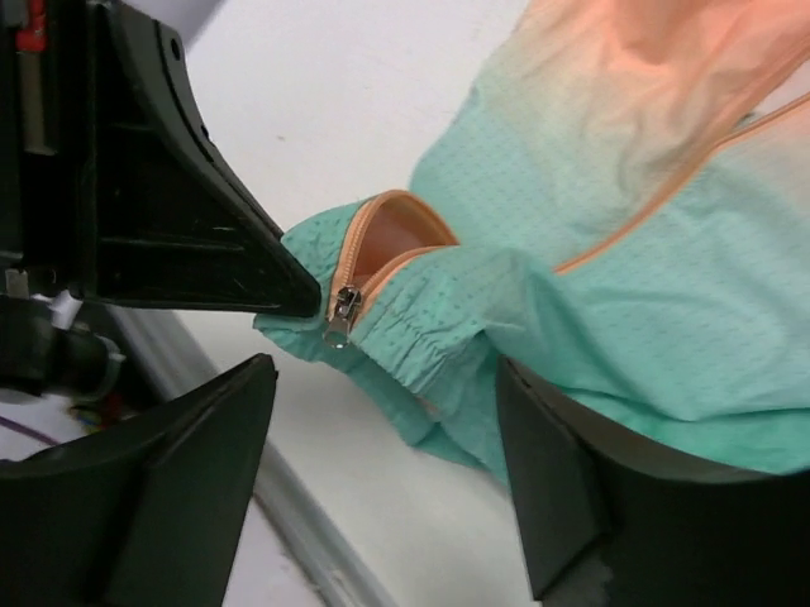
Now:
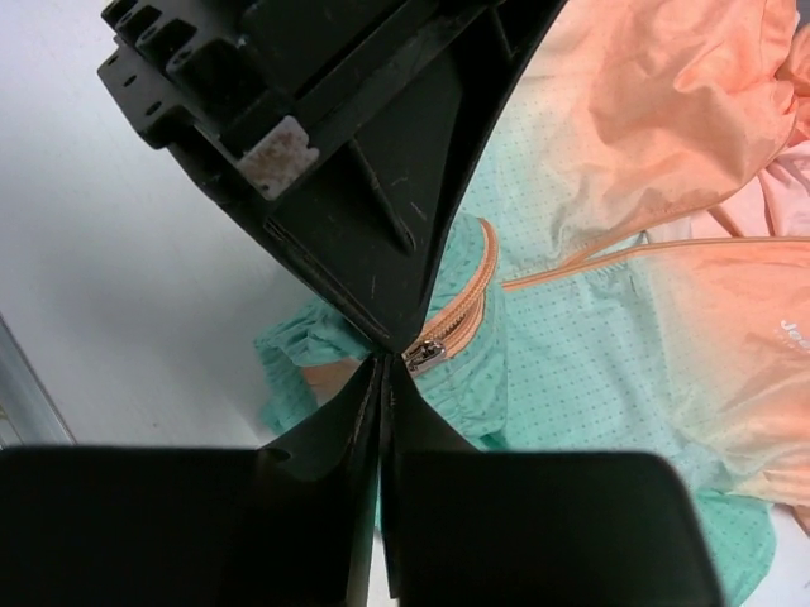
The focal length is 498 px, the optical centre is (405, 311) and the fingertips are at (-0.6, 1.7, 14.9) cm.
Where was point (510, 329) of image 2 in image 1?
[606, 292]
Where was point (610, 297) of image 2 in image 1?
[715, 209]
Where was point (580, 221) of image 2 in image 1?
[643, 156]
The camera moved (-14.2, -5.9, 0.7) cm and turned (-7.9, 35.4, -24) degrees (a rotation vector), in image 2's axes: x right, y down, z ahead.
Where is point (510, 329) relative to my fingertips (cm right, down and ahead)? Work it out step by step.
In image 1: (606, 292)
Lens distortion: small
With the camera's turn undone = (606, 292) rotated by (7.9, -35.4, 24) degrees = (300, 241)
Shift in x = 300 - 510 = -210 px
Pixels from centre = 300 - 405 = -105 px
Depth = (focal length * move right - pixels from centre * move ahead) / shift = (498 * (-14.2) - (-105) * 0.7) / (-210) = (-7071.6 - (-73.5)) / (-210) = -6998.1 / (-210) = 33.3 cm
Right of the camera = (x - centre x) * depth / focal length = (510 - 405) * 33.3 / 498 = 7.0 cm
Down from the camera = (y - centre y) * depth / focal length = (329 - 311) * 33.3 / 498 = 1.2 cm
Offset = (right, down, depth) - fingertips = (7.0, 1.2, 33.3) - (-0.6, 1.7, 14.9) = (7.6, -0.5, 18.4) cm
Between the fingers? no
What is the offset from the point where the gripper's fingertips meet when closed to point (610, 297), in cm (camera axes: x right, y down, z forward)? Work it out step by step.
In image 1: (715, 209)
Lens distortion: small
With the camera's turn undone = (715, 209) rotated by (7.9, -35.4, 24) degrees = (410, 216)
Shift in x = 410 - 610 = -200 px
Pixels from centre = 410 - 405 = 5 px
Depth = (focal length * move right - pixels from centre * move ahead) / shift = (498 * (-14.2) - 5 * 0.7) / (-200) = (-7071.6 - 3.5) / (-200) = -7075.1 / (-200) = 35.4 cm
Right of the camera = (x - centre x) * depth / focal length = (610 - 405) * 35.4 / 498 = 14.6 cm
Down from the camera = (y - centre y) * depth / focal length = (297 - 311) * 35.4 / 498 = -1.0 cm
Offset = (right, down, depth) - fingertips = (14.6, -1.0, 35.4) - (-0.6, 1.7, 14.9) = (15.2, -2.7, 20.5) cm
Between the fingers? no
